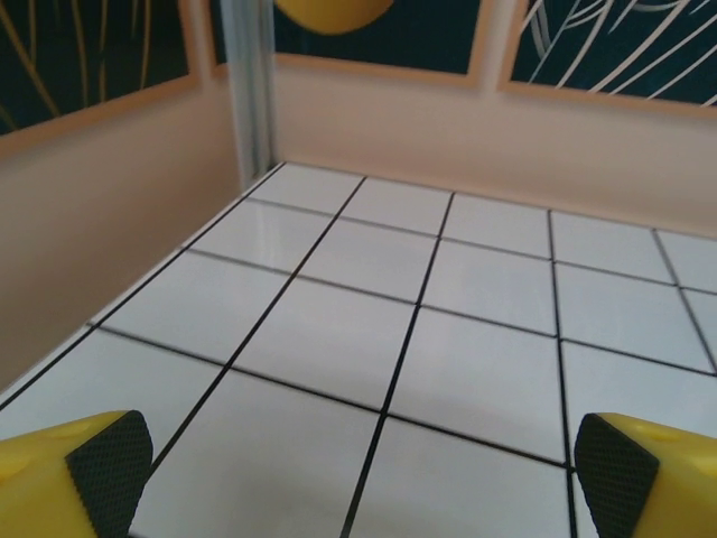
[request] Can you tell how far the spot at column 714, row 416 is from the camera?
[reply] 10.2 in
[request] The spot at column 642, row 275 — depth?
[reply] 14.7 in
[request] distance from camera to the spot at column 542, row 395?
[reply] 10.5 in
[request] Please tell me whether the spot at column 101, row 398 or the spot at column 564, row 35 is farther from the camera.
[reply] The spot at column 564, row 35
